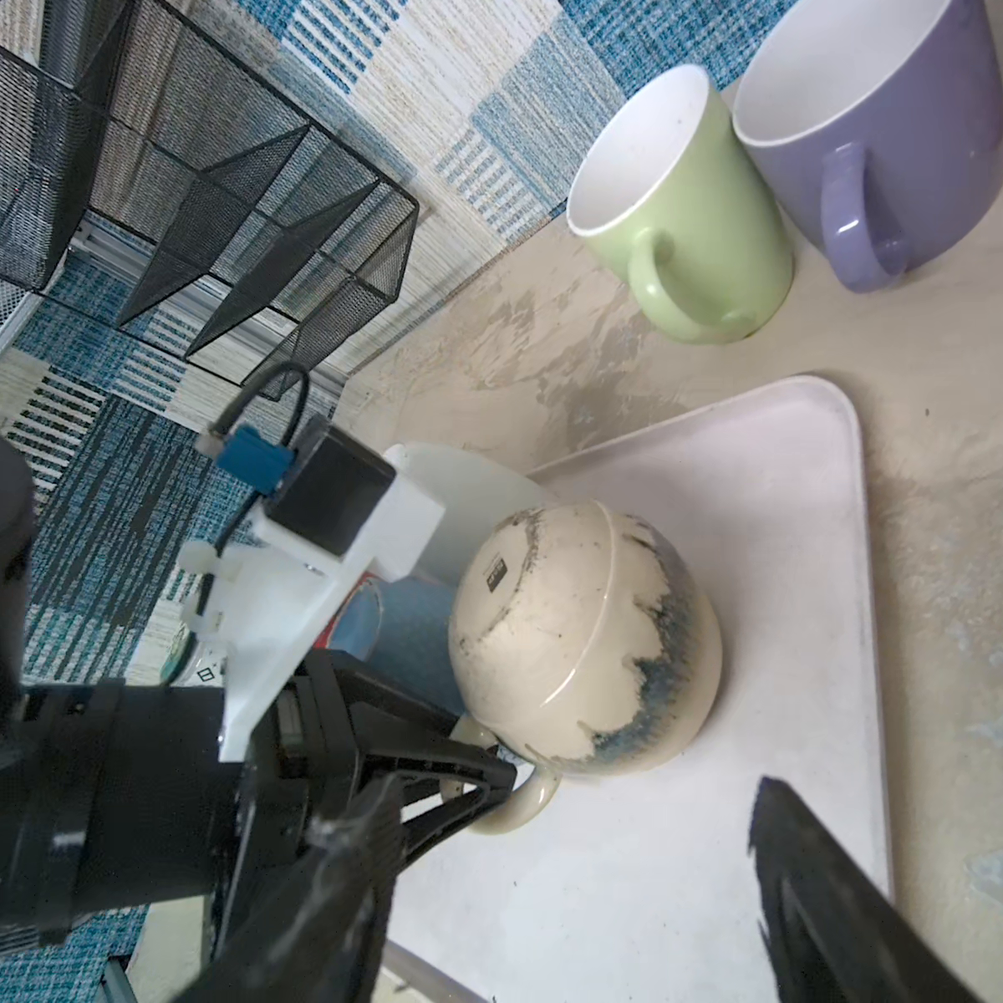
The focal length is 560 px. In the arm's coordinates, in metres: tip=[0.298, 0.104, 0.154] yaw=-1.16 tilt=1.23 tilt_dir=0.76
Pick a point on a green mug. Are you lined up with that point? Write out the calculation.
Green mug: at (673, 214)
Going straight down, the gripper lands at: (892, 873)
Offset right in the image ≈ 0.010 m, ignoring height (the point only appears left of the landing spot because of the viewpoint)
Offset up in the image ≈ 0.221 m
Image right, in the arm's axes = (cos(yaw), sin(yaw)) = (cos(-1.16), sin(-1.16)) = (0.399, -0.917)
Image up, in the arm's axes = (-sin(yaw), cos(yaw)) = (0.917, 0.399)
Move = offset right · image right + offset up · image up = 0.010 · (0.399, -0.917) + 0.221 · (0.917, 0.399) = (0.207, 0.079) m
Goal = tip + move = (0.298, 0.104) + (0.207, 0.079) = (0.505, 0.183) m
Length of the move = √(0.207² + 0.079²) = 0.222 m
Lined up (within 0.02 m)? 0.222 ≥ 0.02, so no
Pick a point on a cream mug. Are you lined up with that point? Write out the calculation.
Cream mug: at (583, 632)
Going straight down, the gripper lands at: (892, 873)
Offset right in the image ≈ -0.050 m
Offset up in the image ≈ 0.062 m
Image right, in the arm's axes = (cos(yaw), sin(yaw)) = (cos(-1.16), sin(-1.16)) = (0.399, -0.917)
Image up, in the arm's axes = (-sin(yaw), cos(yaw)) = (0.917, 0.399)
Move = offset right · image right + offset up · image up = -0.050 · (0.399, -0.917) + 0.062 · (0.917, 0.399) = (0.037, 0.071) m
Goal = tip + move = (0.298, 0.104) + (0.037, 0.071) = (0.335, 0.175) m
Length of the move = √(0.037² + 0.071²) = 0.080 m
Lined up (within 0.02 m)? 0.080 ≥ 0.02, so no
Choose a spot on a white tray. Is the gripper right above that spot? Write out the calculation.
White tray: at (606, 903)
Going straight down, the gripper lands at: (892, 873)
Offset right in the image ≈ -0.118 m
Offset up in the image ≈ -0.005 m
Image right, in the arm's axes = (cos(yaw), sin(yaw)) = (cos(-1.16), sin(-1.16)) = (0.399, -0.917)
Image up, in the arm's axes = (-sin(yaw), cos(yaw)) = (0.917, 0.399)
Move = offset right · image right + offset up · image up = -0.118 · (0.399, -0.917) + (-0.005) · (0.917, 0.399) = (-0.052, 0.106) m
Goal = tip + move = (0.298, 0.104) + (-0.052, 0.106) = (0.246, 0.210) m
Length of the move = √((-0.052)² + 0.106²) = 0.118 m
Lined up (within 0.02 m)? 0.118 ≥ 0.02, so no
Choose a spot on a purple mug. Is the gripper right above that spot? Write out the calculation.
Purple mug: at (868, 109)
Going straight down, the gripper lands at: (892, 873)
Offset right in the image ≈ 0.085 m, ignoring height (the point only appears left of the landing spot because of the viewpoint)
Offset up in the image ≈ 0.198 m
Image right, in the arm's axes = (cos(yaw), sin(yaw)) = (cos(-1.16), sin(-1.16)) = (0.399, -0.917)
Image up, in the arm's axes = (-sin(yaw), cos(yaw)) = (0.917, 0.399)
Move = offset right · image right + offset up · image up = 0.085 · (0.399, -0.917) + 0.198 · (0.917, 0.399) = (0.215, 0.001) m
Goal = tip + move = (0.298, 0.104) + (0.215, 0.001) = (0.513, 0.105) m
Length of the move = √(0.215² + 0.001²) = 0.215 m
Lined up (within 0.02 m)? 0.215 ≥ 0.02, so no
